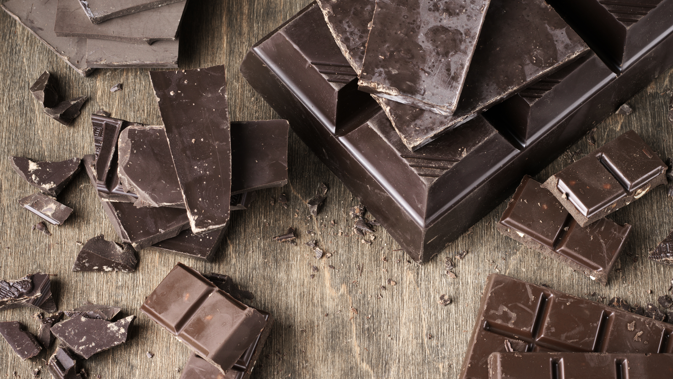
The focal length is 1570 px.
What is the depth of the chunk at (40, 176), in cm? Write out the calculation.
Opposite edges: (9, 161), (80, 163)
True size ≈ 2.5 cm
Size in pixels = √((80 - 9)² + (163 - 161)²) = 71 px
Depth = focal length · true size / size in pixels = 1570 · 2.5 / 71 = 55.3 cm
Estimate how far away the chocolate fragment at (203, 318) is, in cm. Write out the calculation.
Opposite edges: (160, 282), (249, 346)
True size ≈ 3.7 cm
Size in pixels = √((249 - 160)² + (346 - 282)²) = 110 px
Depth = focal length · true size / size in pixels = 1570 · 3.7 / 110 = 52.8 cm
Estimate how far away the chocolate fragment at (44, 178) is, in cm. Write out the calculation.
Opposite edges: (9, 160), (80, 162)
True size ≈ 2.5 cm
Size in pixels = √((80 - 9)² + (162 - 160)²) = 71 px
Depth = focal length · true size / size in pixels = 1570 · 2.5 / 71 = 55.3 cm
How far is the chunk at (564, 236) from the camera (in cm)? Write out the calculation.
Opposite edges: (509, 202), (618, 256)
True size ≈ 4.2 cm
Size in pixels = √((618 - 509)² + (256 - 202)²) = 122 px
Depth = focal length · true size / size in pixels = 1570 · 4.2 / 122 = 54.0 cm
